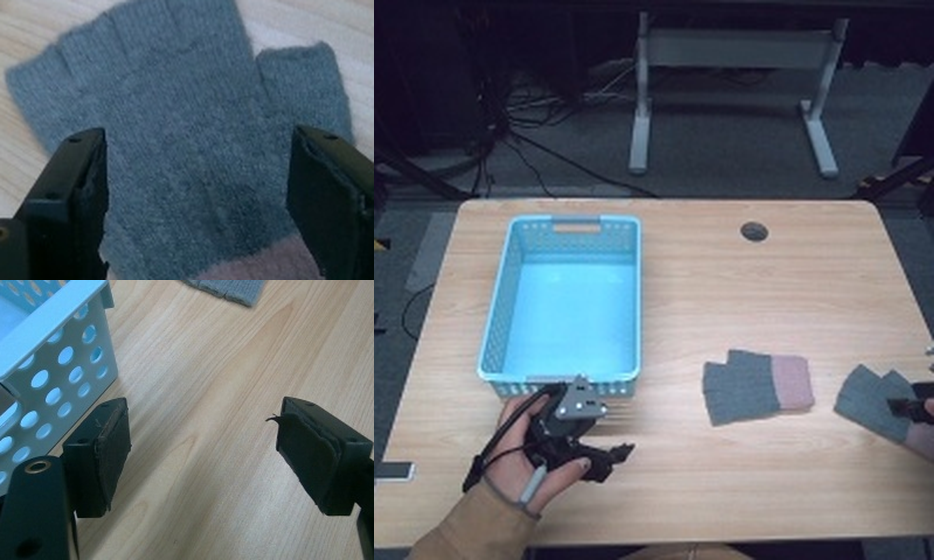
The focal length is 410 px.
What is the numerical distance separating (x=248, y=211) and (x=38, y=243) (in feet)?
0.283

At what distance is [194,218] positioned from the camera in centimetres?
14.0

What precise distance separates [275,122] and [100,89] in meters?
0.064

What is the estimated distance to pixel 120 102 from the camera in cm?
14.7

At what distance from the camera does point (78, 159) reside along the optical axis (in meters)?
0.083

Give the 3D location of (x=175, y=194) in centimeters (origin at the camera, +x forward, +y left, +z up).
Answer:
(14.2, 0.4, -1.9)

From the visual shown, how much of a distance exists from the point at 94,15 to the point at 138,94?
0.130 feet

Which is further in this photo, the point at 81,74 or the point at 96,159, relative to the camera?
the point at 81,74

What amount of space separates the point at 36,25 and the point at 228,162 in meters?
0.092

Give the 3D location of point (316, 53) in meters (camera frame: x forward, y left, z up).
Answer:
(0.153, -0.048, 0.032)

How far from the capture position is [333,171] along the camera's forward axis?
8.0 centimetres

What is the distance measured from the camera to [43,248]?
0.069 m

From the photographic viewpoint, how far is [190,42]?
0.151 metres

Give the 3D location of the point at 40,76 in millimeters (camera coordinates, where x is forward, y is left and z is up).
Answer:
(149, 55, 24)

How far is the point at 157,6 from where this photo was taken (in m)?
0.154

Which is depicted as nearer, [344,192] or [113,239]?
[344,192]

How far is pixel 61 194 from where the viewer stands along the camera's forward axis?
0.069 metres

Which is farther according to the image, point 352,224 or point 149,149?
point 149,149

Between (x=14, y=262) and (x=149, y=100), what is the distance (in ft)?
0.312

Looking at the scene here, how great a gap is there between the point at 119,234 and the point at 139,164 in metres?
0.025

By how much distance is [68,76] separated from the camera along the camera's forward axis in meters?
0.149
